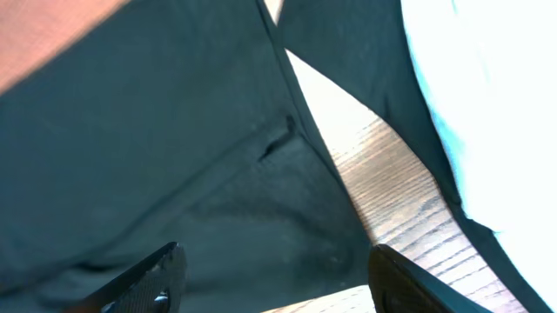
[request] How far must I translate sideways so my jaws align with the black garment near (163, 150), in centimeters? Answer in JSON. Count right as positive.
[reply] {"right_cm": -10.7}
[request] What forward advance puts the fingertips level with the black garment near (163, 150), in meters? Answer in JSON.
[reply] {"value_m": 0.170}
